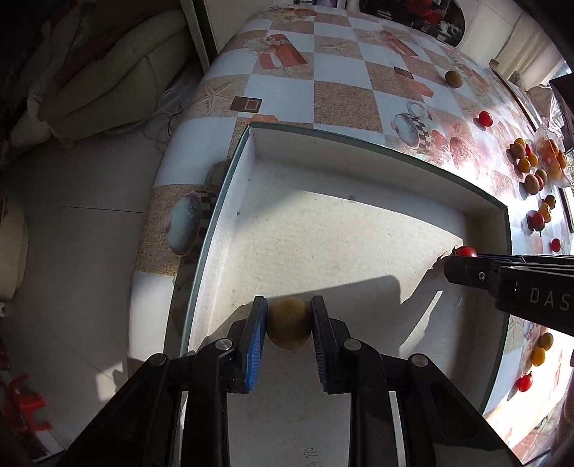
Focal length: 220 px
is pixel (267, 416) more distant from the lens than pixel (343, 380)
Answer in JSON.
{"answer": true}
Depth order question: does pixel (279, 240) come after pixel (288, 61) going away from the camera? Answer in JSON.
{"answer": false}
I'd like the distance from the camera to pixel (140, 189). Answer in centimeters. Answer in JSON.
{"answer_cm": 77.1}
